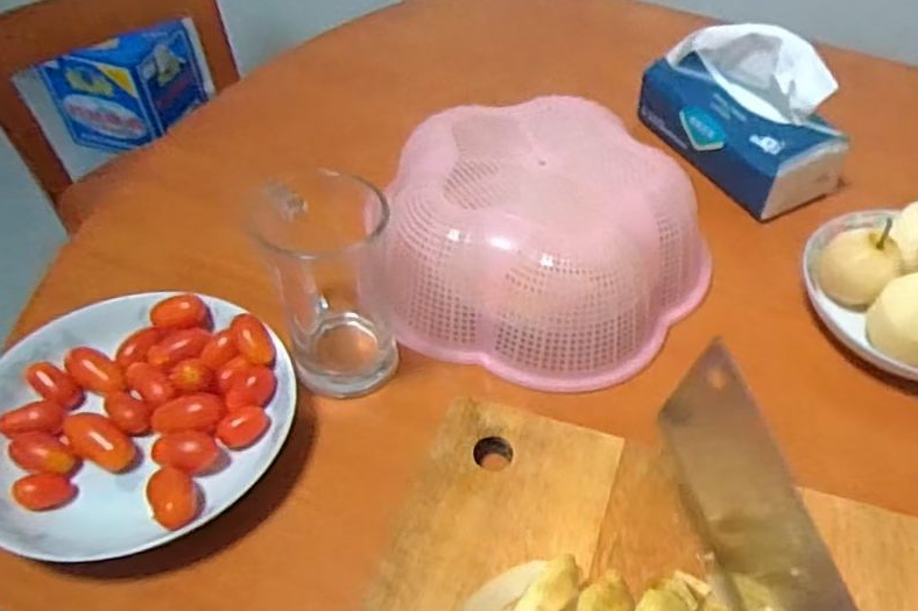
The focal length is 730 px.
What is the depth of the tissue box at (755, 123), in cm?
63.9
